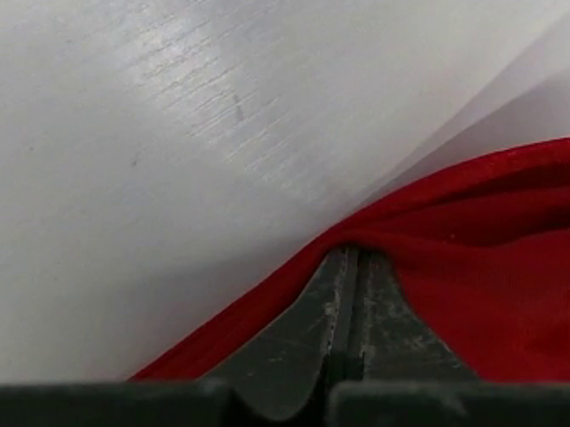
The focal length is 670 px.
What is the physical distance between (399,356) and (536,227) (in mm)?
78

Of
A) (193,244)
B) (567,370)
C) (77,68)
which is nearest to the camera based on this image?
(77,68)

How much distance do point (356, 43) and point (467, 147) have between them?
0.142ft

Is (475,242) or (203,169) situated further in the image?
(475,242)

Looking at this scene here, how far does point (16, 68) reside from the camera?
0.350ft

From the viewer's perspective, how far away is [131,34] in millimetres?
112

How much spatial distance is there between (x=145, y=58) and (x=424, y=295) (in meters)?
0.082

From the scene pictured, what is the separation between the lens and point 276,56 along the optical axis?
0.409 feet

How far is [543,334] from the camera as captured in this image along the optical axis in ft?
0.535

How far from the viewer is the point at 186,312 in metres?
0.140

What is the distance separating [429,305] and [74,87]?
0.092 m

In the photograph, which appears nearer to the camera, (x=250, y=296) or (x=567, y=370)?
(x=250, y=296)

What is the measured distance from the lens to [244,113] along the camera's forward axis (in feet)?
0.416

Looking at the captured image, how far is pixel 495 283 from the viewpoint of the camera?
0.497 feet

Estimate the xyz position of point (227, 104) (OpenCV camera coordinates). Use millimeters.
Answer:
(-10, -20, 124)

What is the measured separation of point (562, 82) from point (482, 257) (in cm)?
5.4

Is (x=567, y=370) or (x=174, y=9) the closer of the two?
(x=174, y=9)

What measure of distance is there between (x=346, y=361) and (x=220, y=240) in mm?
57

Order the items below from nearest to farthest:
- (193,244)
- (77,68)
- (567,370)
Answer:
(77,68) → (193,244) → (567,370)

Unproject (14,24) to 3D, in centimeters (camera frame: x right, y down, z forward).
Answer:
(-4.0, -2.8, 10.4)

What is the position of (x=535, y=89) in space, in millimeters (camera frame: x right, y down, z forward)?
(63, -31, 160)

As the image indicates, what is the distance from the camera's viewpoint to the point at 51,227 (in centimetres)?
12.0

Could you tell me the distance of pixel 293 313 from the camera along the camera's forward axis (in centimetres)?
10.4
